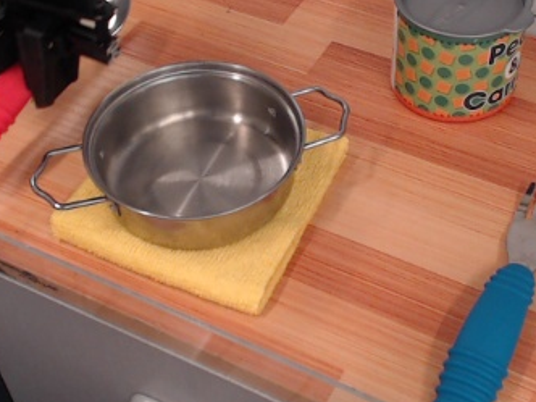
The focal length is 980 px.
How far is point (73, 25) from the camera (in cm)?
44.4
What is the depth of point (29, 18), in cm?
44.6
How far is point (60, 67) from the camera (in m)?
0.47
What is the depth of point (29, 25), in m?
0.44
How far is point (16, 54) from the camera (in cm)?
48.4
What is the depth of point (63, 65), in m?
0.47
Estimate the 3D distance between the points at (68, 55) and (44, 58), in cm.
3.1
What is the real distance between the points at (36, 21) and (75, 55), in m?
0.04
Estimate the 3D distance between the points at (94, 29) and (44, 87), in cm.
4.6
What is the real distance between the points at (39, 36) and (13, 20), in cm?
2.4
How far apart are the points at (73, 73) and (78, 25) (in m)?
0.04
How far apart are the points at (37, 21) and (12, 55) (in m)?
0.05
